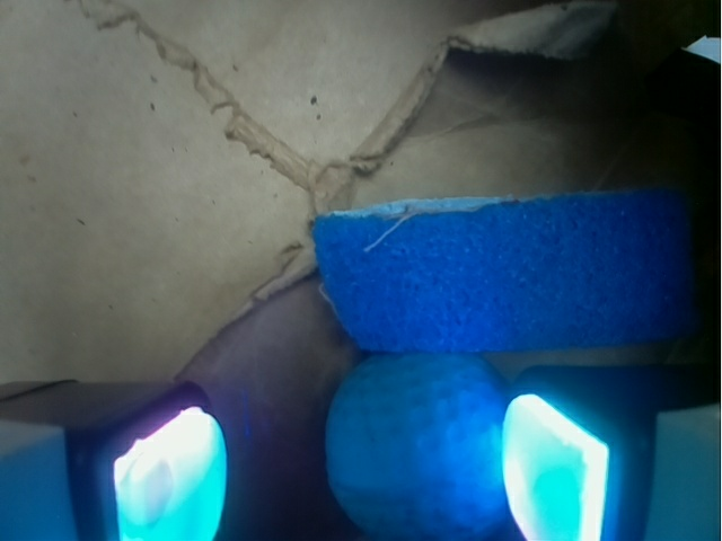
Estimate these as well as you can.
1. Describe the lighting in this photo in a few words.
Dim, with a strong blue glow
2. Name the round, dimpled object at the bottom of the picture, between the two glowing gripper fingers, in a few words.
A golf ball
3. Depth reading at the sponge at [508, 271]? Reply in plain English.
The distance from the camera to the sponge at [508, 271] is 66 mm.
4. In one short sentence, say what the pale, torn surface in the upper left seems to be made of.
It seems to be made of paper or thin cardboard.
